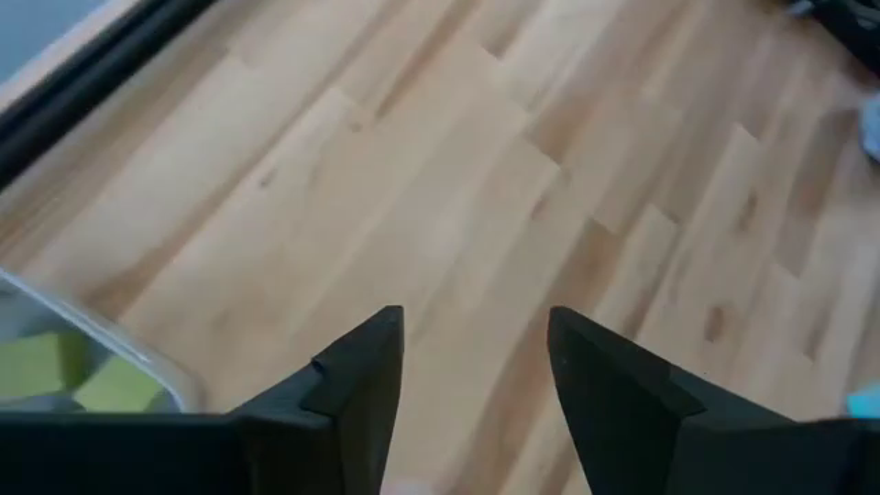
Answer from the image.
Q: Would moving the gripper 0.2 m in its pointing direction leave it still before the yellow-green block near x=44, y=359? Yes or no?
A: no
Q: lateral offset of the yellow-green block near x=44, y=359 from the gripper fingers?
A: 0.208 m left
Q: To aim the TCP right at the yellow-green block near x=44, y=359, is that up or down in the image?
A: down
